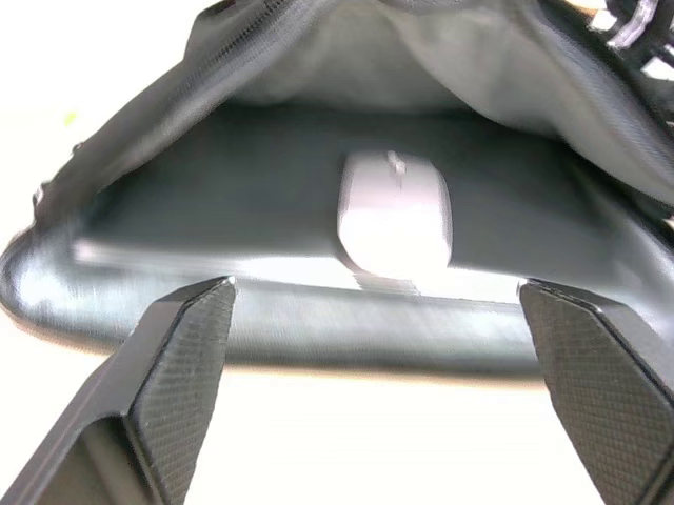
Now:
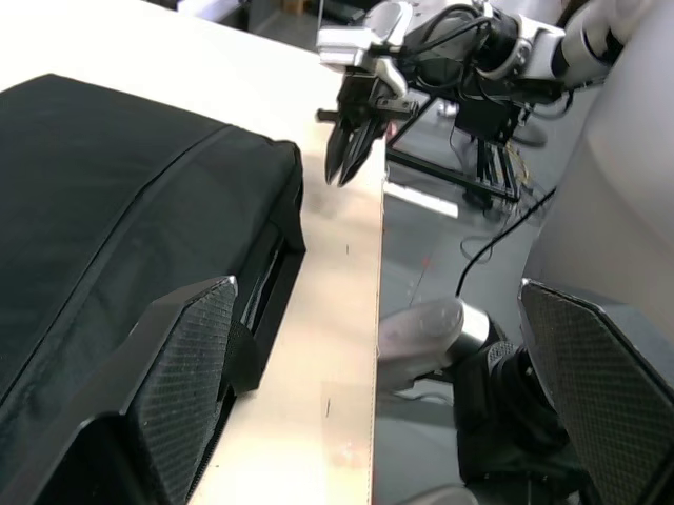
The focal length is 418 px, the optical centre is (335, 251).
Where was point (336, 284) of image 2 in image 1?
out of view
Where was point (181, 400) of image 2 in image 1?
on the gripper
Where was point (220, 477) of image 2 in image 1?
out of view
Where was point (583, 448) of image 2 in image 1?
on the gripper
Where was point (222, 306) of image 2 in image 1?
on the gripper
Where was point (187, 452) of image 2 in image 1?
on the gripper
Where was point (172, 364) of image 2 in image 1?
on the gripper
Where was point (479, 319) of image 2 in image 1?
out of view
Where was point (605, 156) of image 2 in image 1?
out of view
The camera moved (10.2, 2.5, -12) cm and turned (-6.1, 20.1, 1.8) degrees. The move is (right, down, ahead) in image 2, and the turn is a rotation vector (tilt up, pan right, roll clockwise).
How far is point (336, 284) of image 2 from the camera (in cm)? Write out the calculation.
Same point in image 1: out of view, so can't triangulate
Depth by eye ≈ 34.6 cm
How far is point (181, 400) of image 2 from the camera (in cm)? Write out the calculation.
Same point in image 1: it moves with the camera, so can't triangulate
Depth by eye ≈ 7.0 cm
